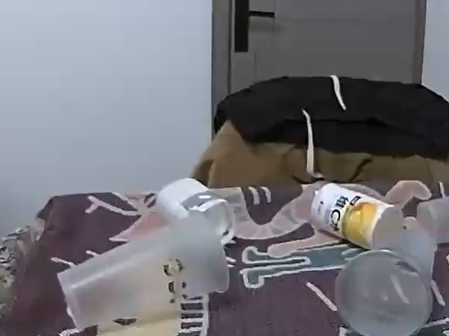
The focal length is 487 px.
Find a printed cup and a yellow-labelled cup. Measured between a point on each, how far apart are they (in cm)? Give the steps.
Printed cup: pixel (145, 279), depth ≈ 42.5 cm
Yellow-labelled cup: pixel (350, 217), depth ≈ 58.0 cm
Offset in the image plane ≈ 21.3 cm
Depth offset = 58.0 - 42.5 = 15.5 cm
Straight-line distance = sqrt(offset in the image plane^2 + depth offset^2) = sqrt(21.3^2 + 15.5^2) = 26.3 cm
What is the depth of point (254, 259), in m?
0.562
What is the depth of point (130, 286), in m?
0.422
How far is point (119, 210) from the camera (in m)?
0.634
